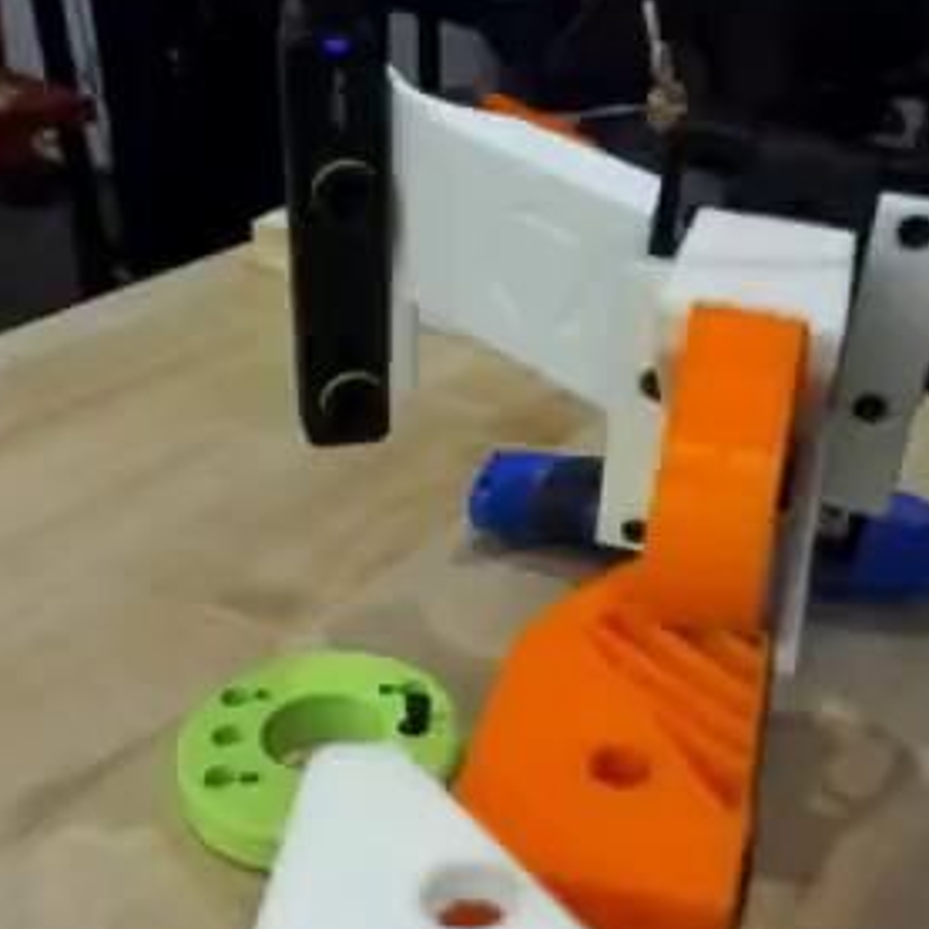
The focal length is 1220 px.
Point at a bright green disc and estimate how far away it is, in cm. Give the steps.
Position in the image: (303, 702)
Endpoints: (187, 803), (439, 684)
Size in the image = √((439 - 187)² + (803 - 684)²) = 279 px
Real size ≈ 8.8 cm
Distance from the camera = focal length · real size / size in the image = 1220 · 8.8 / 279 = 38.5 cm
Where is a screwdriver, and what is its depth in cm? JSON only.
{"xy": [897, 558], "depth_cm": 47.5}
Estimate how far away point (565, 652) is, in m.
0.18
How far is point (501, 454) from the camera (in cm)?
51.3
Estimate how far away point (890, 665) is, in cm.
46.7
